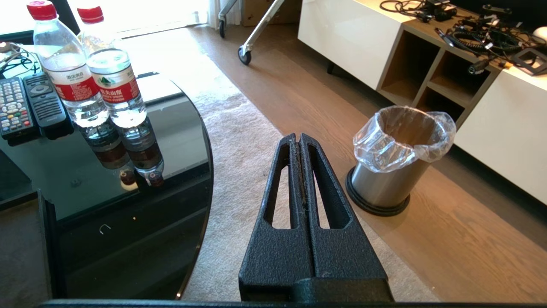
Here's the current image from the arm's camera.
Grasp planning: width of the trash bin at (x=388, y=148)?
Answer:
8.5 in.
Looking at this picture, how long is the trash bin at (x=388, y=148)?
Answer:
14.3 in.
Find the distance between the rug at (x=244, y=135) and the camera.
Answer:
46.3 in.
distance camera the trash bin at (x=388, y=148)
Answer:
29.0 in.
